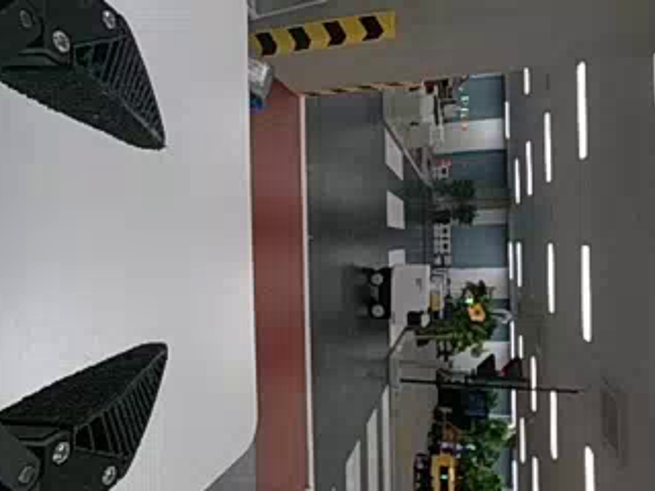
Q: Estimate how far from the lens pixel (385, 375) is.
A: It's roughly 638.4 centimetres from the lens.
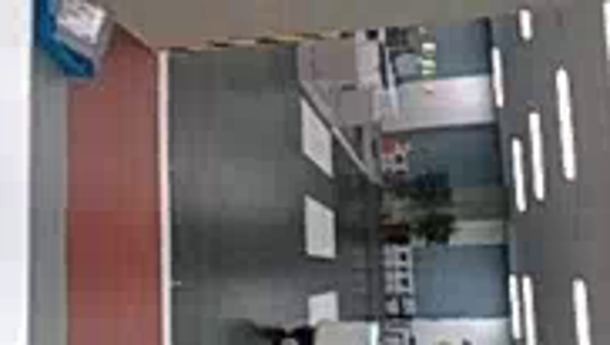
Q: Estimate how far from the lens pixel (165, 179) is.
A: It's roughly 317.6 centimetres from the lens.
